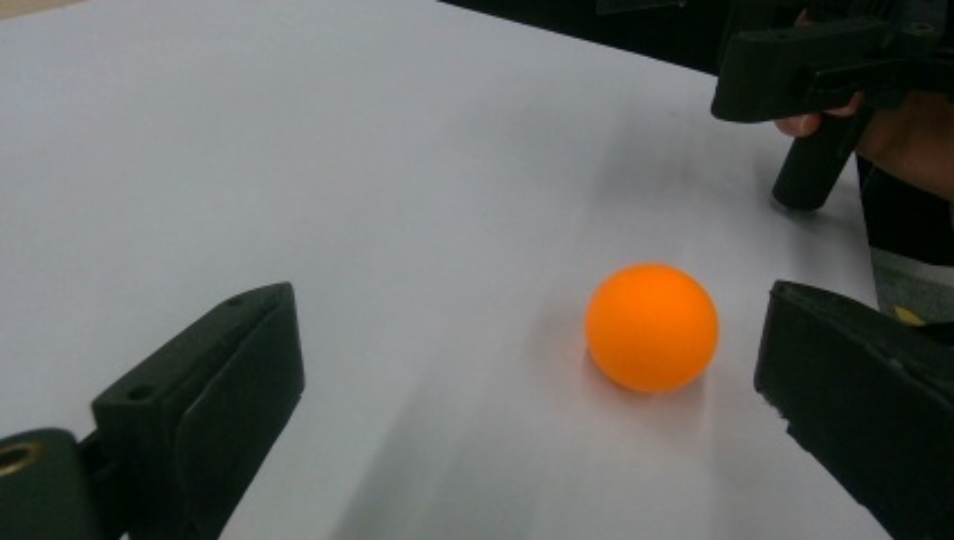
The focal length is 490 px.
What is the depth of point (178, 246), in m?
0.185
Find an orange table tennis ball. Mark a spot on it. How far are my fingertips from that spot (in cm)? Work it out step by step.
Where the fingertips would meet: pixel (518, 302), depth ≈ 11.4 cm
Orange table tennis ball: pixel (651, 313), depth ≈ 13.9 cm
Forward = object depth - fingertip depth = 13.9 - 11.4 = 2.5 cm
Right of the fingertips ≈ 4.0 cm
Down from the fingertips ≈ 0.5 cm
Distance = √(forward² + right² + down²) = √(2.5² + 4.0² + 0.5²) = 4.7 cm
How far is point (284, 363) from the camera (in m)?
0.080
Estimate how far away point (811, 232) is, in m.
0.241
